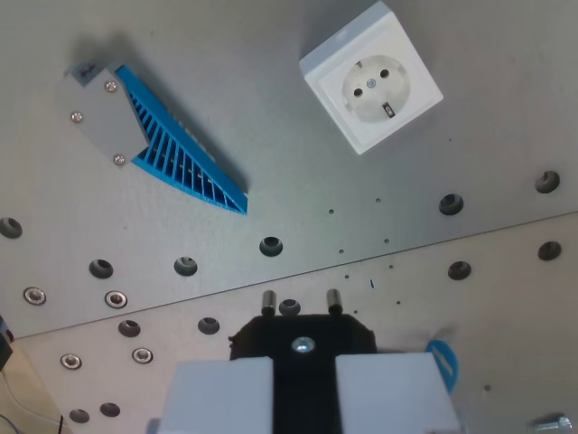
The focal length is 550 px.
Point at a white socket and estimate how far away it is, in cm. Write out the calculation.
Location: (368, 76)
Endpoints: (338, 31), (403, 125)
Span in pixels = sqrt((403 - 338)^2 + (125 - 31)^2) = 114 px
Physical span ≈ 7.0 cm
Depth = focal length * physical span / span in pixels = 550 * 7.0 / 114 = 33.8 cm
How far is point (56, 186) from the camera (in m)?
0.398
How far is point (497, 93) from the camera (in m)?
0.375
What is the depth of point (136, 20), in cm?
34.8
